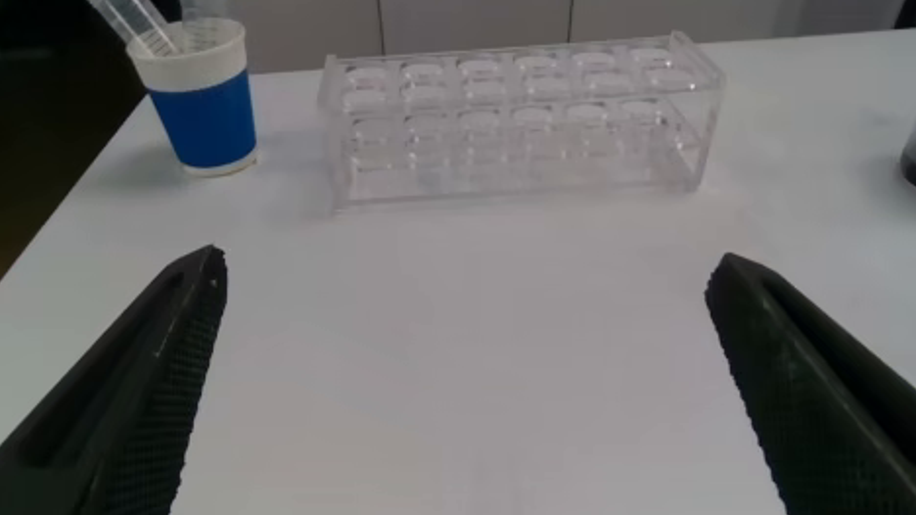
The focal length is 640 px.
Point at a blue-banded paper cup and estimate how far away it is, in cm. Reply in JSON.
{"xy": [194, 81], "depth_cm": 40.7}
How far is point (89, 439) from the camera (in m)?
0.077
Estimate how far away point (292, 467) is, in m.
0.266
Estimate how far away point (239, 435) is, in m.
0.281
